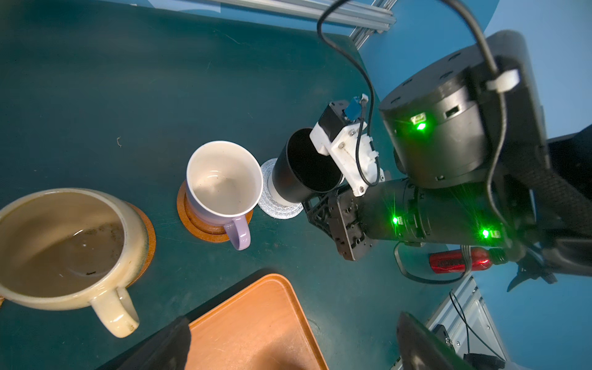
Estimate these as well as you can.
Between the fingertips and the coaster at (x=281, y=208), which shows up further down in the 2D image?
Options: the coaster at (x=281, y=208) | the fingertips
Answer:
the fingertips
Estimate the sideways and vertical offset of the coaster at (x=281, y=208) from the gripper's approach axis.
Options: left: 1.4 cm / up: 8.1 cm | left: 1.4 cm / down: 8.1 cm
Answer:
left: 1.4 cm / down: 8.1 cm
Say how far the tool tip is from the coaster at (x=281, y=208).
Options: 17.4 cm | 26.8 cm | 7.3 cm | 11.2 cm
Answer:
26.8 cm
